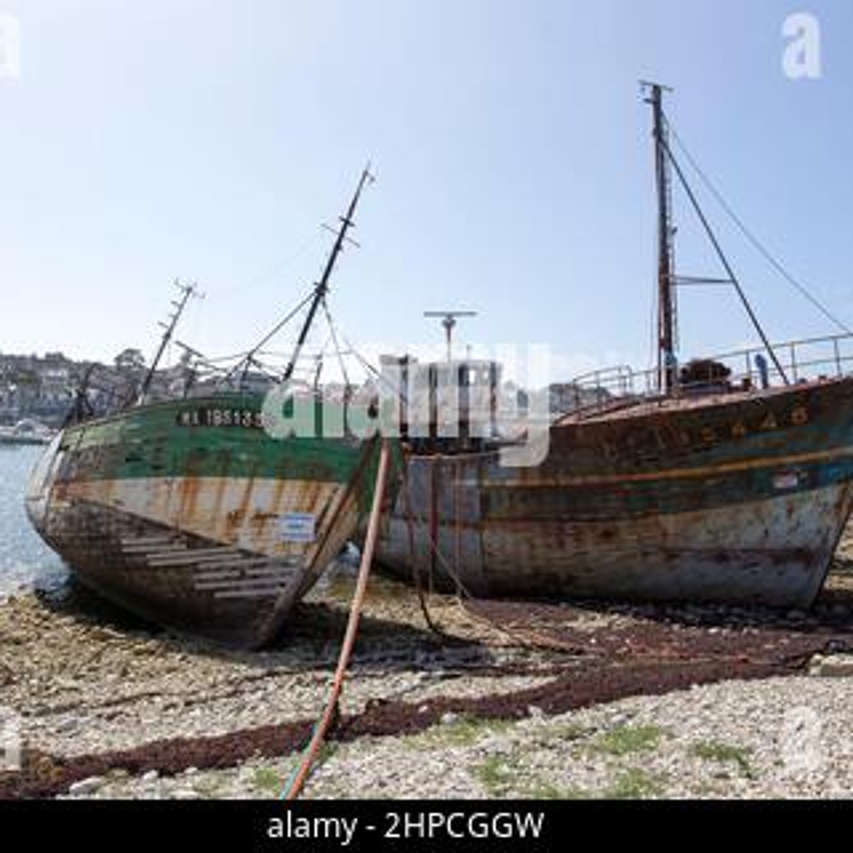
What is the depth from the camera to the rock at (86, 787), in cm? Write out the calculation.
Edges: (68, 789), (105, 786)
True size parallel to the image plane ≈ 30.7 cm
Apparent size = √((105 − 68)² + (789 − 786)²) = 37 px
Focal length ≈ 880 px
Distance from the camera = focal length × true size / apparent size = 880 × 30.7 / 37 = 730.2 cm
